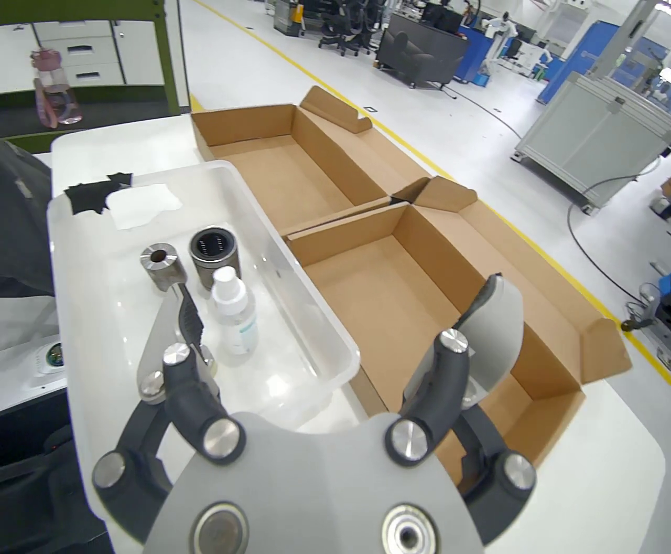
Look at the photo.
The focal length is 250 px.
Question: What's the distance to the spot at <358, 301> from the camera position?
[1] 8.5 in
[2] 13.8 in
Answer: 2

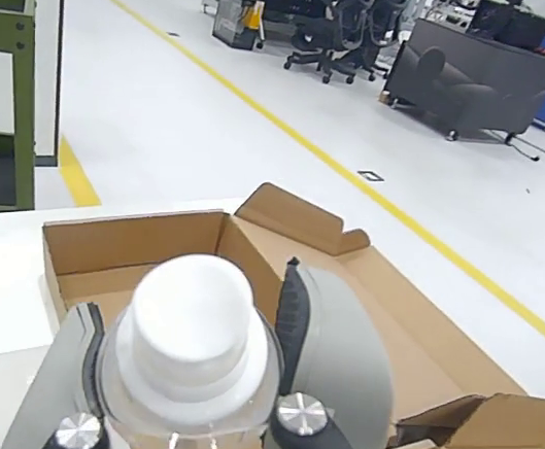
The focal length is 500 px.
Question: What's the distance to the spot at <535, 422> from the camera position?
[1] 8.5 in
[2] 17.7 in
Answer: 2

